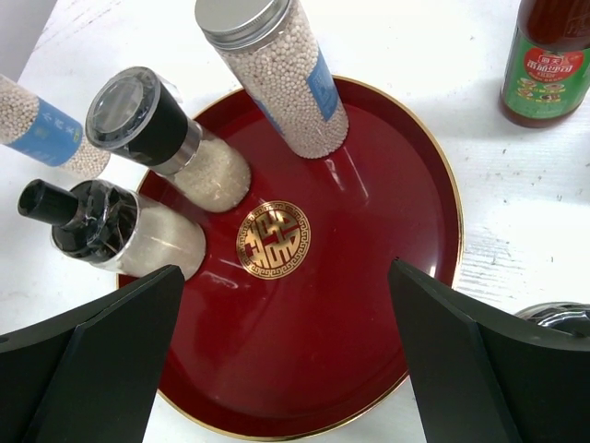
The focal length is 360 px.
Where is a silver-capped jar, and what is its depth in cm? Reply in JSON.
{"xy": [265, 41], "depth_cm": 20.1}
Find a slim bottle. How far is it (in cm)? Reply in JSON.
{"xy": [112, 228], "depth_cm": 24.5}
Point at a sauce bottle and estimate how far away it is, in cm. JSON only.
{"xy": [548, 76], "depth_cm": 21.6}
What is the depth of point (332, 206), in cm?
30.5
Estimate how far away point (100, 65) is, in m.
0.500
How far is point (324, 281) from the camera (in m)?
0.288
